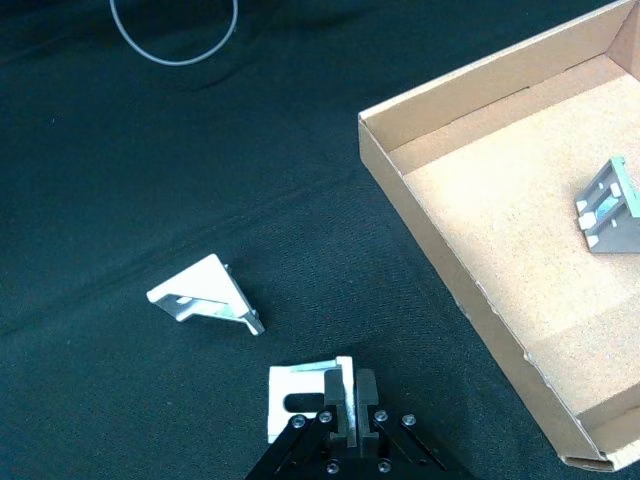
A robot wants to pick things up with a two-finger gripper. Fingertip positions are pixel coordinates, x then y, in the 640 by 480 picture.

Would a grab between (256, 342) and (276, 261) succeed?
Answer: No

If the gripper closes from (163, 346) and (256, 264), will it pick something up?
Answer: Yes

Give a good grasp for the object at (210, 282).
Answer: [[210, 333], [234, 255]]

